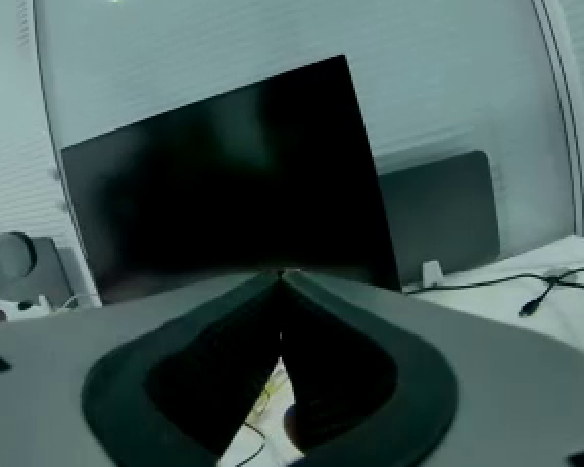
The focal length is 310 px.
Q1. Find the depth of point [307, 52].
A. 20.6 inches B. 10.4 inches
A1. A

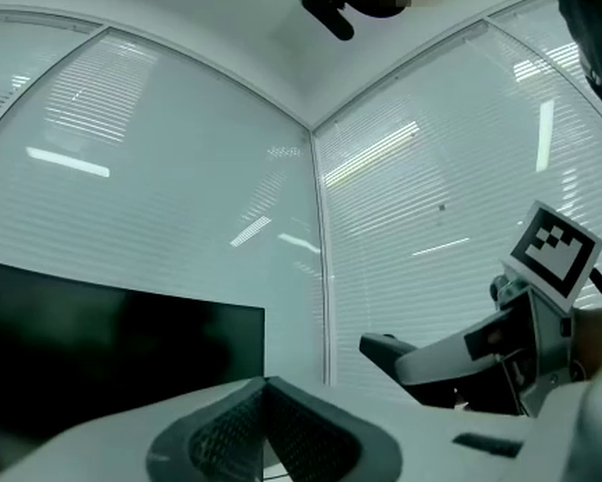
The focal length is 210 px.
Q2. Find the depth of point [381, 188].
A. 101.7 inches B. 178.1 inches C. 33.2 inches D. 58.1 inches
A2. C

